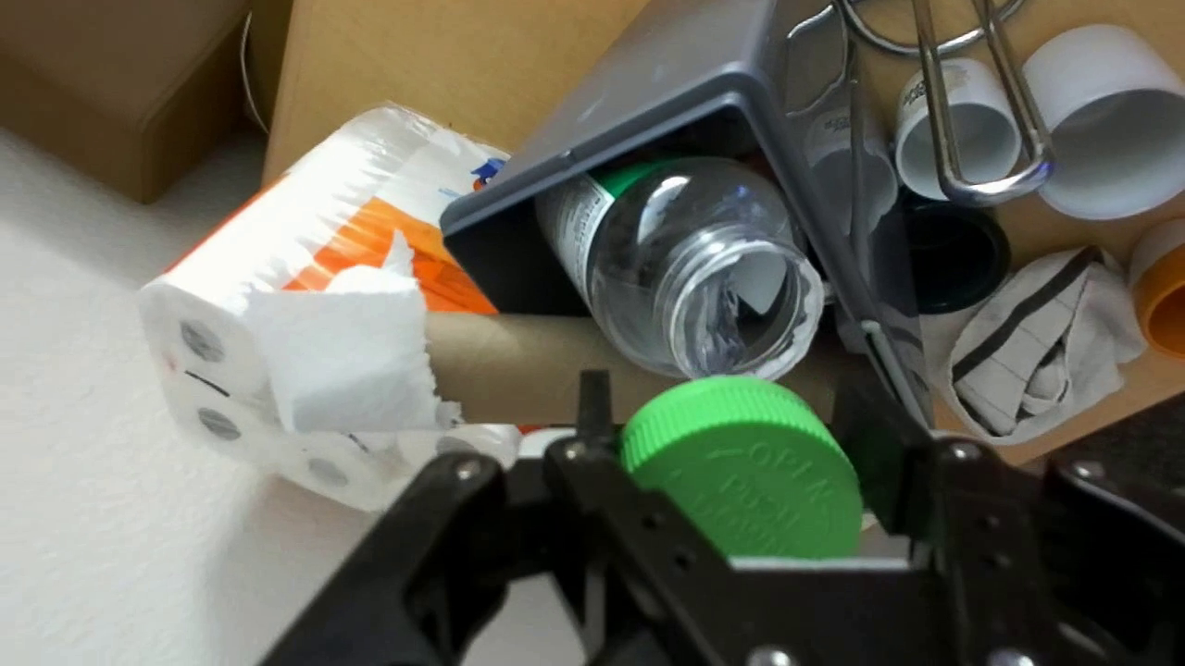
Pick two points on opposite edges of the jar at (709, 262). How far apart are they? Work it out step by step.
Physical size ≈ 7.4 cm
Opposite edges: (592, 318), (791, 224)
Size in the image = √((791 − 592)² + (318 − 224)²) = 220 px
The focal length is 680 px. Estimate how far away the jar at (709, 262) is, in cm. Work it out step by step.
Depth = focal length × physical size ÷ size in the image = 680 × 7.4 ÷ 220 = 22.9 cm
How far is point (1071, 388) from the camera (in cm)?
60.7
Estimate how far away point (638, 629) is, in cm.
8.5
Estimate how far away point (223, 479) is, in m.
0.68
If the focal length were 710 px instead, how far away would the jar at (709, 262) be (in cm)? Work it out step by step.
Depth = focal length × physical size ÷ size in the image = 710 × 7.4 ÷ 220 = 23.9 cm
